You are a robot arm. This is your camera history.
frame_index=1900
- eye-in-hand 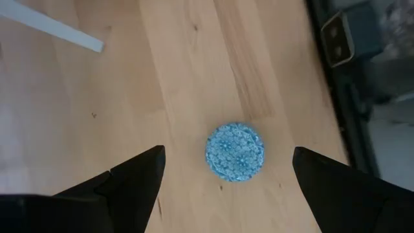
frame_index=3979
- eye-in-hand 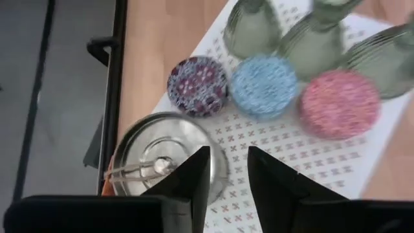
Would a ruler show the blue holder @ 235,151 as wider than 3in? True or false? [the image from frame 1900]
false
